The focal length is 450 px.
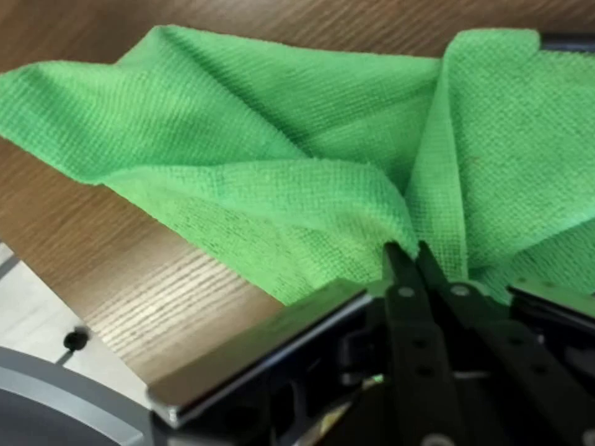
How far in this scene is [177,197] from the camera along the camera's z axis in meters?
0.200

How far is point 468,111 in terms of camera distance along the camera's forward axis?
158mm

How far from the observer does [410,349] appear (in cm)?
9.2

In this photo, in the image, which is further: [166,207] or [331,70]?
[166,207]

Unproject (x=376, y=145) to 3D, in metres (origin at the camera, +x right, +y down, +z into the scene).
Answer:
(0.031, -0.031, 0.178)

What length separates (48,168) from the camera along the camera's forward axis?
0.773ft

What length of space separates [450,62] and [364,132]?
0.041 meters

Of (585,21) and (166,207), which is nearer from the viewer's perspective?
(585,21)

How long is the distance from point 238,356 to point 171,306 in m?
0.171

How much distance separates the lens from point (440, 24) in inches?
6.22

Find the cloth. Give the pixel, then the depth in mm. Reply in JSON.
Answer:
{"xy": [341, 179], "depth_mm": 164}

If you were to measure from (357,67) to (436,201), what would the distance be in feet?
0.189

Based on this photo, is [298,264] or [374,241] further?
[298,264]

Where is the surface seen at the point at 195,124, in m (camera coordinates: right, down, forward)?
(-0.039, -0.038, 0.179)

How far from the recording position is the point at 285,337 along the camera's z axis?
0.330 feet

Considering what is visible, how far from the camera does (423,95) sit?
0.551 ft

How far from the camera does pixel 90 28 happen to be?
198 millimetres

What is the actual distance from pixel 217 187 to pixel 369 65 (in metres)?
0.073
